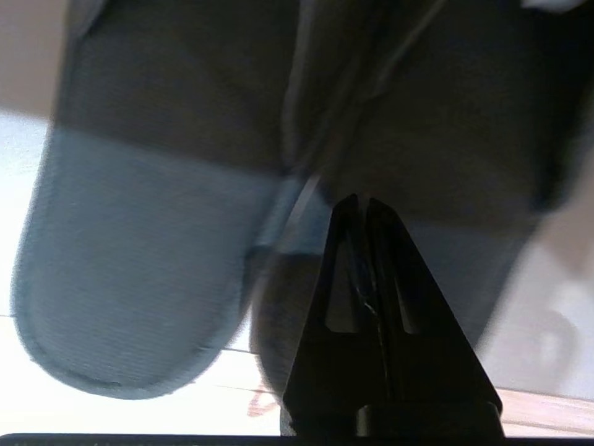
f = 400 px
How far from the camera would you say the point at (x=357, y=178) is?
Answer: 14.6 centimetres
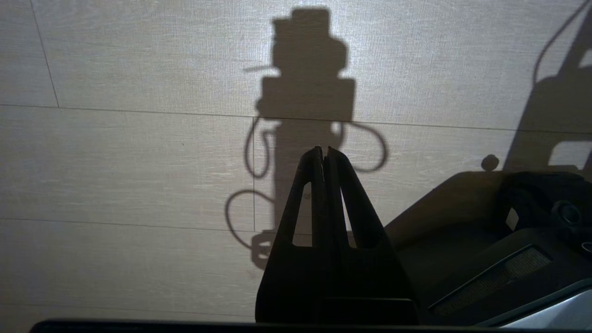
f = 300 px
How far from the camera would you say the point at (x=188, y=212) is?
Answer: 50.2 centimetres
